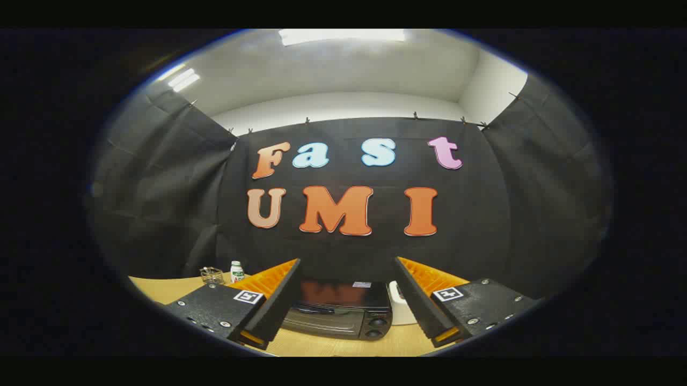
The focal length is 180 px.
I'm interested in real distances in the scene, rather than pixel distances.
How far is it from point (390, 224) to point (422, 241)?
0.19m

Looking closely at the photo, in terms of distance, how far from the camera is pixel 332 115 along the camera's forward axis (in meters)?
1.70

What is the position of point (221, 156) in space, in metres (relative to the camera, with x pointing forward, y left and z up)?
(1.099, 1.009, 0.403)

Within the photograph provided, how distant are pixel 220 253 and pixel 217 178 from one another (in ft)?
2.19

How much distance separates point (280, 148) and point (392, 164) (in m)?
0.74

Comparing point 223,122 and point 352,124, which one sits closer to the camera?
point 352,124

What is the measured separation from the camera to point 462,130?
2.852ft

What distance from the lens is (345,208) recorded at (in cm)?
90.8

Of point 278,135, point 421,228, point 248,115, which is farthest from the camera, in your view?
point 248,115

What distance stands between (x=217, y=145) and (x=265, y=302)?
1.49m

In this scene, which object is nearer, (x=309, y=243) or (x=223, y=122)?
(x=309, y=243)

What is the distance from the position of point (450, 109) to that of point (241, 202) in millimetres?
2511

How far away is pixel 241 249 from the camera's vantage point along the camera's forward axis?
992mm

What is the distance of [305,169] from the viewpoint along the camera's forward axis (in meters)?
1.01

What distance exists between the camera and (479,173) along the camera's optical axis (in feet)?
2.60

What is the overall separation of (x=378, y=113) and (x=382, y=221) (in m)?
1.46

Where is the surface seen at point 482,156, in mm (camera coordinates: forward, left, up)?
(804, -818, 303)

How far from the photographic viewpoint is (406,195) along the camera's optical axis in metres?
0.86

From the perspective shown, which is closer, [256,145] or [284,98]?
[256,145]

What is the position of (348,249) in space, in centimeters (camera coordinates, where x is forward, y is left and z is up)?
(86.4, -0.2, -28.9)

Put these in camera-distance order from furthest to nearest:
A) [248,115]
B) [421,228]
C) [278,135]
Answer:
1. [248,115]
2. [278,135]
3. [421,228]

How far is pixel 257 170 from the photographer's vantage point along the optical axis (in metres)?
1.09

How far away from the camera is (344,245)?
2.855ft
